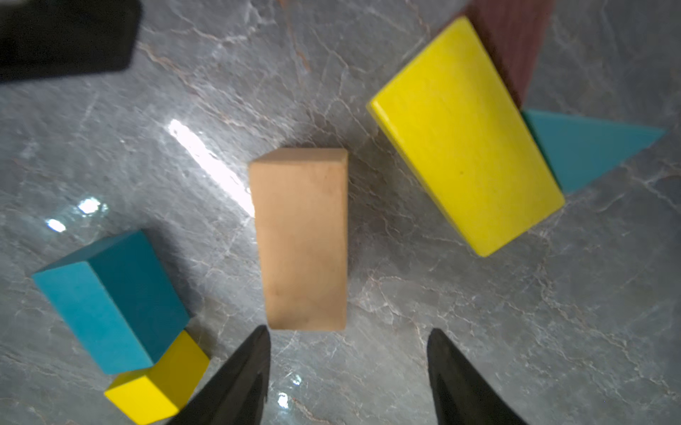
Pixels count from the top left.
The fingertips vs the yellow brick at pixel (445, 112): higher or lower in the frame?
lower
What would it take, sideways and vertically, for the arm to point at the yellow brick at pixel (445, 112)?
right by 26 millimetres, up by 80 millimetres
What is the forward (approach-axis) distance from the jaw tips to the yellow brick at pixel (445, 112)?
5 millimetres
